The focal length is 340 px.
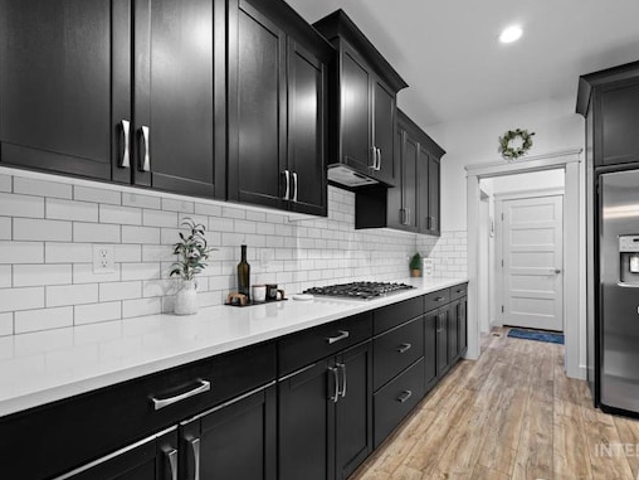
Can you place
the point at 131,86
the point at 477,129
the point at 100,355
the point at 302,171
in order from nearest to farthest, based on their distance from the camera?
the point at 100,355 < the point at 131,86 < the point at 302,171 < the point at 477,129

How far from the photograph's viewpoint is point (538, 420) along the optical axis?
2.40m

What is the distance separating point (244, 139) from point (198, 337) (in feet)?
3.07

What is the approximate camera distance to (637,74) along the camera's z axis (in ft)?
8.15

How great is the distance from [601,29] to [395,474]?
3256 millimetres

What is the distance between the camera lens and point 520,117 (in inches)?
141

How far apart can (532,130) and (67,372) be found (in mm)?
4151

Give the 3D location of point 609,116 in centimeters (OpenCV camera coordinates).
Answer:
(230, -97, 257)

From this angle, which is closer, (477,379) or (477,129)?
(477,379)

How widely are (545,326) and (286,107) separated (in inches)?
210

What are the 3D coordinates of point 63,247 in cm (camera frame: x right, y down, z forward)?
(-93, 3, 134)

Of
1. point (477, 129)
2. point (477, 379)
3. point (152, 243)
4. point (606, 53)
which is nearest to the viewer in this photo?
point (152, 243)

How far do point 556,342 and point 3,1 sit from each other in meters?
5.80

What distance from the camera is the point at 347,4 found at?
2209mm

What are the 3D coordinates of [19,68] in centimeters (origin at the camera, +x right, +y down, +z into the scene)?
(-80, -46, 102)

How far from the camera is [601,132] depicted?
2.60m

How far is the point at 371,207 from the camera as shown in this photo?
3.00 metres

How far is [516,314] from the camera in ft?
17.7

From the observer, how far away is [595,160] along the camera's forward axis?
8.64ft

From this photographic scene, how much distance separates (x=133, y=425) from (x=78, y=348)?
330 millimetres

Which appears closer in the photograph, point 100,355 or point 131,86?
point 100,355

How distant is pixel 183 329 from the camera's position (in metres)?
1.30

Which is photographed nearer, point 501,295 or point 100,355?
point 100,355
